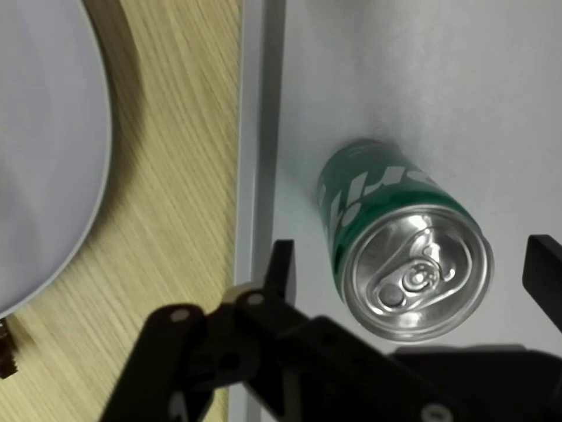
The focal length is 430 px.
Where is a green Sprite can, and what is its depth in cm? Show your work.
Location: (394, 235)
Edges: (342, 300), (442, 189)
Size in the image = sqrt((442 - 342)^2 + (300 - 189)^2) = 149 px
True size: about 5.3 cm
Depth = focal length * true size / size in the image = 430 * 5.3 / 149 = 15.3 cm
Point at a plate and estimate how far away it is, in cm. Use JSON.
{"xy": [16, 146], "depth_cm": 22.1}
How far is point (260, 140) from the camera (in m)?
0.23
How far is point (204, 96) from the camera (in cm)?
22.7
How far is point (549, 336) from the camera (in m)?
0.30
